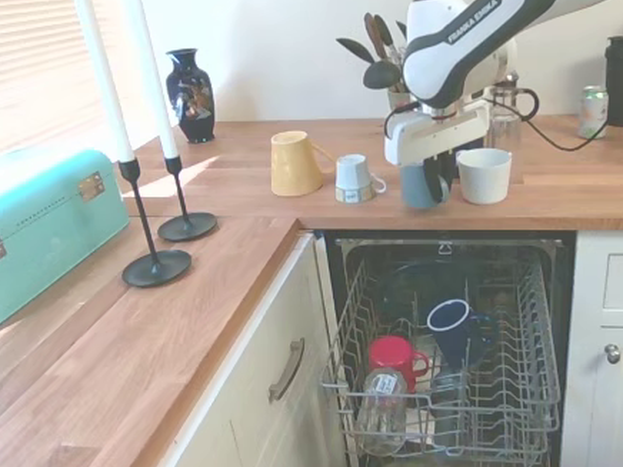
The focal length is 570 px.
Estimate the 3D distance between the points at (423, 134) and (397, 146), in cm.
5.3
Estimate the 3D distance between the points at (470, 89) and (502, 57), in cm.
6.7
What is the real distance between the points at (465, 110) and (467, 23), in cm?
26.4
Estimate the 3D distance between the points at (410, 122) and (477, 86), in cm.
14.6
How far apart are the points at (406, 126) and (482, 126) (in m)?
0.164
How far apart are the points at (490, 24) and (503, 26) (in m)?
0.017
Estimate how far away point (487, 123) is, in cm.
98.4
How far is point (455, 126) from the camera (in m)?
0.946
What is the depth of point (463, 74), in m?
0.719
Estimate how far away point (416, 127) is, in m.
0.898
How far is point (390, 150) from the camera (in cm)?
90.4
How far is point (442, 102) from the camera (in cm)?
75.5
